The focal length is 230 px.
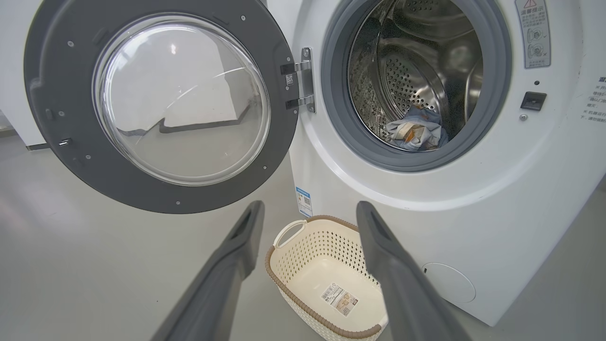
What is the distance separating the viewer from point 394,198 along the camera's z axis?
0.485 metres

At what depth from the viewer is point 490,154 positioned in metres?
0.323

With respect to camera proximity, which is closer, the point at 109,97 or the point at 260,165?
the point at 109,97

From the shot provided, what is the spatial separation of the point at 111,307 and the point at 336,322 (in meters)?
0.568

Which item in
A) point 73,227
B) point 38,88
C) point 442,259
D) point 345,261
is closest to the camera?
point 38,88

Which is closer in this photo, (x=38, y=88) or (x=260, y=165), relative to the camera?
(x=38, y=88)

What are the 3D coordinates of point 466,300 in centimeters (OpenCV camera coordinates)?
(32.4, 25.6, 44.0)

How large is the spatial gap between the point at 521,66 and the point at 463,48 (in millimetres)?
336

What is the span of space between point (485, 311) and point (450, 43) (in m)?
0.581

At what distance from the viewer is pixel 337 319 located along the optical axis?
48.8cm

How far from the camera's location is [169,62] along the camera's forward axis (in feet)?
1.163

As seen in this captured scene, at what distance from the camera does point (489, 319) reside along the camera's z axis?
0.418 m

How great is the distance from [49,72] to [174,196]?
0.260m

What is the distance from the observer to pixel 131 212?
0.921 metres

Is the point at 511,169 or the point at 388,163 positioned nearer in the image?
the point at 511,169

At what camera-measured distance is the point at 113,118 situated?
1.154 ft

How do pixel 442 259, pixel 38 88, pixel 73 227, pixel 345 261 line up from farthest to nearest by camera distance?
pixel 73 227 > pixel 345 261 > pixel 442 259 > pixel 38 88

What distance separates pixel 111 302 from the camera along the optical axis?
0.587 meters

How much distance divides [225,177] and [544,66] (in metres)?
0.513

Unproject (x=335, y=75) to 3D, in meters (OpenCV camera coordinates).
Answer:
(0.074, -0.195, 0.482)

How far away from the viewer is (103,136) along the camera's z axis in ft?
1.179

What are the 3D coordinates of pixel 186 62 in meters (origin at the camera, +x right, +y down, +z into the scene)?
(-0.179, -0.168, 0.364)

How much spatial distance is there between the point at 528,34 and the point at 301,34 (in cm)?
35.7
